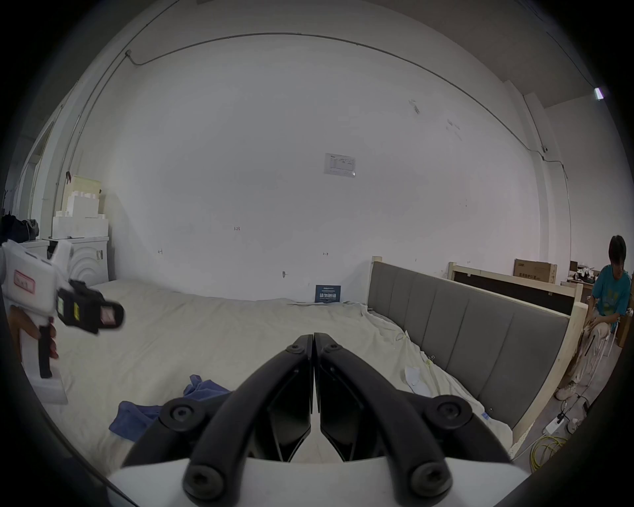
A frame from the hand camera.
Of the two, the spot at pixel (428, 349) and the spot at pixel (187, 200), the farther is the spot at pixel (187, 200).
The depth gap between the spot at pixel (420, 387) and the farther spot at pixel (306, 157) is 805 millimetres.
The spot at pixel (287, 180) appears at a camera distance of 1199 millimetres.
